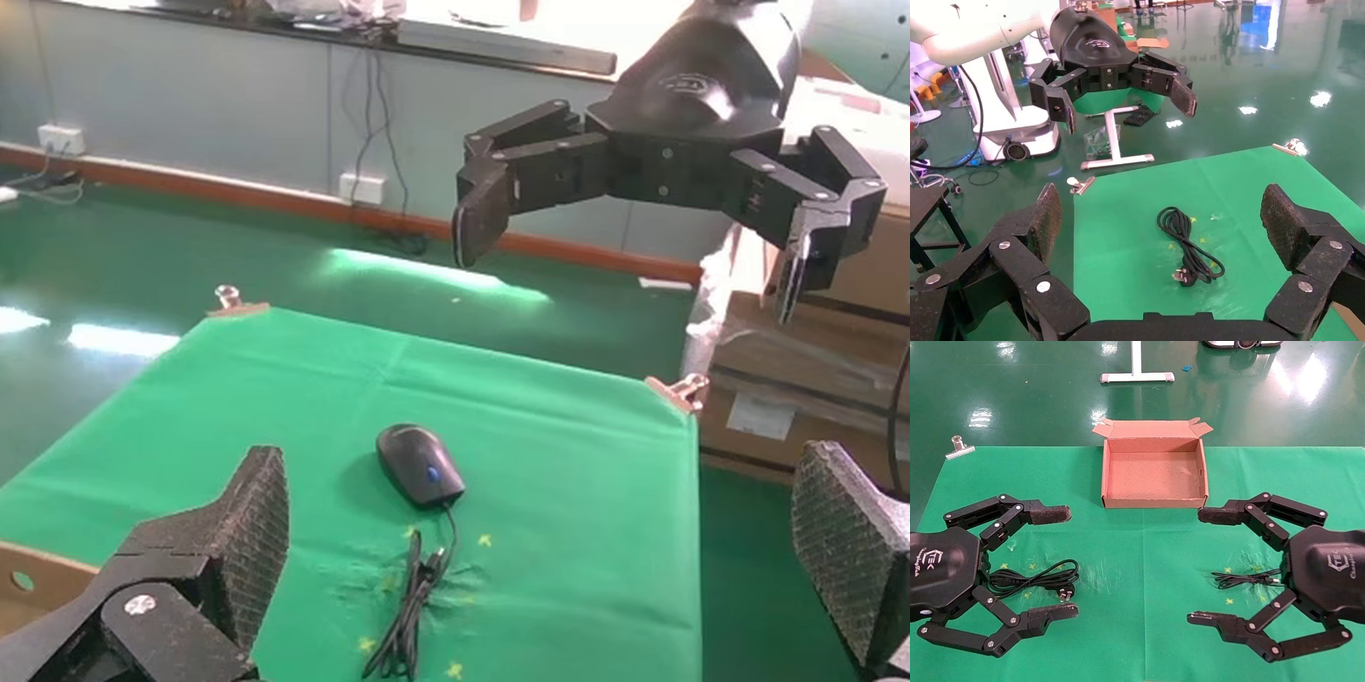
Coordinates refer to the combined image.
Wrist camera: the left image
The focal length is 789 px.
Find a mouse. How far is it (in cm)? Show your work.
Pixel: (419, 466)
Edges: (390, 480), (448, 451)
Apparent span = sqrt((448 - 390)^2 + (480 - 451)^2) = 65 px
True span: about 5.9 cm
Depth = focal length * true span / apparent span = 789 * 5.9 / 65 = 71.6 cm
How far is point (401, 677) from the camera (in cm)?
54.2
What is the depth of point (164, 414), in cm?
78.6
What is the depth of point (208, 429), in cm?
76.8
